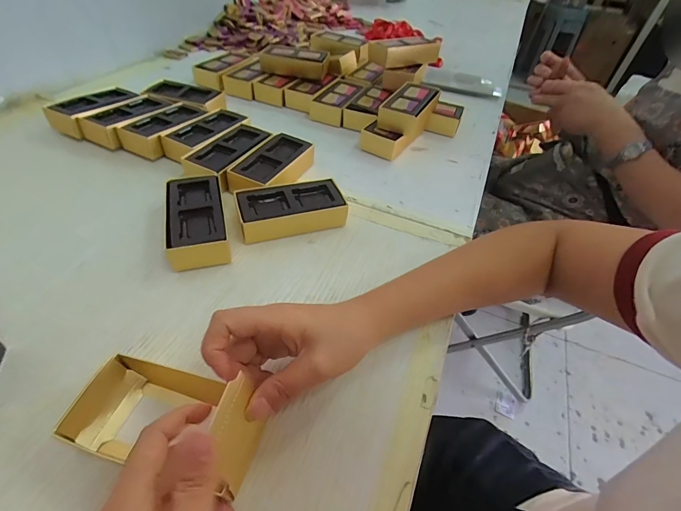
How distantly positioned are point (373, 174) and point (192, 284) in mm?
276

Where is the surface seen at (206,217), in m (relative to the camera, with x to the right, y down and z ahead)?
(-0.136, -0.038, 0.361)

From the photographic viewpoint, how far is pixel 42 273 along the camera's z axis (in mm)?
333

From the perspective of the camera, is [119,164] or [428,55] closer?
[119,164]

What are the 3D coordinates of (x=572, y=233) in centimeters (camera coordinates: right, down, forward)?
(20.1, -1.9, 30.9)

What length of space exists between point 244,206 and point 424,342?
225 millimetres

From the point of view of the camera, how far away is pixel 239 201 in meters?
0.379

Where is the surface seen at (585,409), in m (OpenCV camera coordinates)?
(0.703, 0.443, 1.023)

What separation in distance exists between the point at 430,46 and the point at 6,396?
688 mm

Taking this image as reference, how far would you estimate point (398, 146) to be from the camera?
20.51 inches

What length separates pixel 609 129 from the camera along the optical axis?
2.044ft

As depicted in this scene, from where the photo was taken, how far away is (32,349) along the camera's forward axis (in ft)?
0.933

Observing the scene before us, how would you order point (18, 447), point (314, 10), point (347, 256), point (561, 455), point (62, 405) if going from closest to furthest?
point (18, 447), point (62, 405), point (347, 256), point (561, 455), point (314, 10)

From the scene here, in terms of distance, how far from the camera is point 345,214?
0.388 m

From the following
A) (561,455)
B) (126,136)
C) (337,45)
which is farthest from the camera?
(561,455)

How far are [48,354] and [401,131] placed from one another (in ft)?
1.511

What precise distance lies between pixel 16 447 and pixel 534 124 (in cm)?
161.8

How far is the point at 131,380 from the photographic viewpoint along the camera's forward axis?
0.261 m

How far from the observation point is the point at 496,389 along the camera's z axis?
1039mm

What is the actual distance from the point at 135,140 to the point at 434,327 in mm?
431

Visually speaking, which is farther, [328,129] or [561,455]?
[561,455]

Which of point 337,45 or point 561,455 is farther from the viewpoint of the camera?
point 561,455

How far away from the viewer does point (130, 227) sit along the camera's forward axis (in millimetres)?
386
